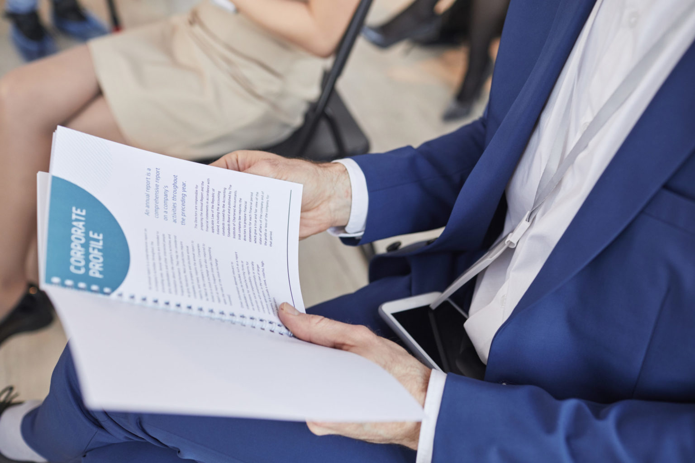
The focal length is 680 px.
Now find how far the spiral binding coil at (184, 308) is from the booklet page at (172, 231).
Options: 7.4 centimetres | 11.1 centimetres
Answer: 7.4 centimetres
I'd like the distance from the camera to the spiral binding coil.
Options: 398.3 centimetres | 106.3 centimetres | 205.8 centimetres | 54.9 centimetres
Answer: 54.9 centimetres
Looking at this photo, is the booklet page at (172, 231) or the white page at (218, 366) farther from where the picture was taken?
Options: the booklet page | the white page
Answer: the booklet page
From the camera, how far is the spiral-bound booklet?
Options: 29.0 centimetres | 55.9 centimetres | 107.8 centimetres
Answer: 55.9 centimetres
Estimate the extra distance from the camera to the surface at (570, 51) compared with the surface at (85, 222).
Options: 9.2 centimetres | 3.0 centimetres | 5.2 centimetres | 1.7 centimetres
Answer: 9.2 centimetres
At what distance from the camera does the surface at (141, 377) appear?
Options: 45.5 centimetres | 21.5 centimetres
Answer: 45.5 centimetres
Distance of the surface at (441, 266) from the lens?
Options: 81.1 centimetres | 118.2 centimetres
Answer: 81.1 centimetres
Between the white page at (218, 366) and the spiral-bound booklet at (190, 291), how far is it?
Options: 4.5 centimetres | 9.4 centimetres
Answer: 9.4 centimetres
